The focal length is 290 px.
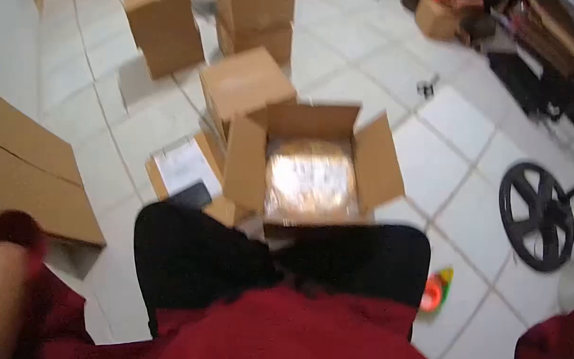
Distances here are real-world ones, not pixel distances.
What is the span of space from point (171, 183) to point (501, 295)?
106.1cm

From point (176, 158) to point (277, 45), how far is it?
50.1 centimetres

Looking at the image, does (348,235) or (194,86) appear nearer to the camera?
(348,235)

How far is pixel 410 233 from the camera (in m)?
0.58

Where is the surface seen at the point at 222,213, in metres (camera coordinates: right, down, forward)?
(-0.171, 0.091, 0.751)

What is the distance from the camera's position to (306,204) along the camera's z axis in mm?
636

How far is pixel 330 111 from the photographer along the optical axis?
1.54m

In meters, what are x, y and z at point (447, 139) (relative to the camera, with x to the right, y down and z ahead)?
(0.556, -0.126, 0.893)

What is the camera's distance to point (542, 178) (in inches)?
31.94

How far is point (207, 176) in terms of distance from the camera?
810 mm

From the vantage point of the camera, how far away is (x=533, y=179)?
81.1 cm

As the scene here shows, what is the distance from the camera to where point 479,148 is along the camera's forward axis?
2.866ft

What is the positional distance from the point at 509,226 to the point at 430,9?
1.10m

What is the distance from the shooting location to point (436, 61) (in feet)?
3.73

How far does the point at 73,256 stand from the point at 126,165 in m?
0.33

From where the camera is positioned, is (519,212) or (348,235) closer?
(348,235)

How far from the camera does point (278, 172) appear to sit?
0.67 m

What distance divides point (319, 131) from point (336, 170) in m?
0.87

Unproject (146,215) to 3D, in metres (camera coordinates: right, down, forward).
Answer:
(-0.342, 0.096, 0.648)

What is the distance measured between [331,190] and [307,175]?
2.58 inches
